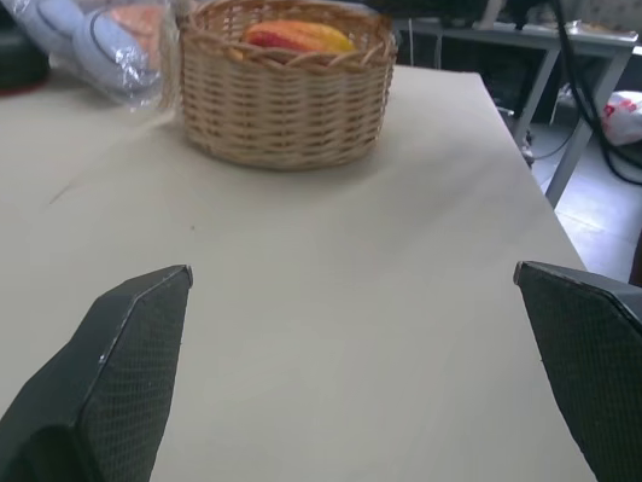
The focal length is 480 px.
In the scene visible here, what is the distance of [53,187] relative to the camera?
0.337 m

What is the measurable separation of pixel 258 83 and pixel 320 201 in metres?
0.098

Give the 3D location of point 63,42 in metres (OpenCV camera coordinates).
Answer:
(-0.272, -0.209, 0.487)

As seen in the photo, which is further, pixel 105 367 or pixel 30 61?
pixel 30 61

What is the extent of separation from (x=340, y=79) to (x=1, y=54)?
374mm

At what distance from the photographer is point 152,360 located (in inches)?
2.97

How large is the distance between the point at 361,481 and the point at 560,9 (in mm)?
396

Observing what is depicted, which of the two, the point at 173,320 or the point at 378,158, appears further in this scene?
the point at 378,158

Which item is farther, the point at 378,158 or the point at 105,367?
the point at 378,158

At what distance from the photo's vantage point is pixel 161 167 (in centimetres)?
36.8

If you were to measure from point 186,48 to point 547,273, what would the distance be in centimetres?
34.4

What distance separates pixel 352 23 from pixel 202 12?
0.143 metres

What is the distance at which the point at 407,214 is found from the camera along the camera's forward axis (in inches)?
14.20

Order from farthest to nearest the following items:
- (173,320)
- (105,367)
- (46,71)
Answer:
(46,71) → (173,320) → (105,367)

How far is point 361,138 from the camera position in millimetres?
411

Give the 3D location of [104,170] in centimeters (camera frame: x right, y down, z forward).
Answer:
(-16.7, -5.4, 35.9)

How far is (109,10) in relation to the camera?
19.20 inches

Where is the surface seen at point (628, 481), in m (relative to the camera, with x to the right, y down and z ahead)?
(0.044, 0.035, 0.069)

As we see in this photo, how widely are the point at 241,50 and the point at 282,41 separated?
11.9cm

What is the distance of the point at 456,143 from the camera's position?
48.8 centimetres

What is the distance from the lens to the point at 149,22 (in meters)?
0.496

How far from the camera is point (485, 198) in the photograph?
0.402m

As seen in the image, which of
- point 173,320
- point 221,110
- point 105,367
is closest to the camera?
point 105,367
